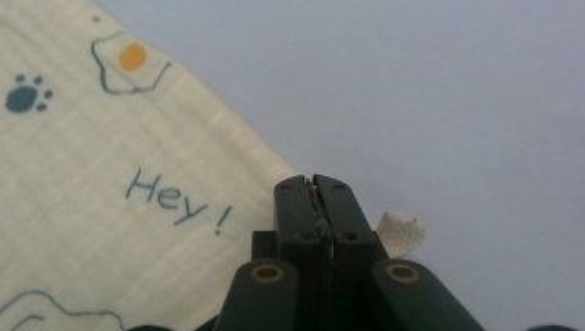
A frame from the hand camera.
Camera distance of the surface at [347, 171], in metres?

0.128 m

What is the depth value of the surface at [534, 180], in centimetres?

13.0 cm

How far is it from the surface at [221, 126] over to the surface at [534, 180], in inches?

4.1 in

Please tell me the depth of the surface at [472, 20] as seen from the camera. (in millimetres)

156 mm

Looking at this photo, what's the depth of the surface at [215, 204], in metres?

0.119 m

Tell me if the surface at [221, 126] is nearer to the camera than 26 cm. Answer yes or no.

yes

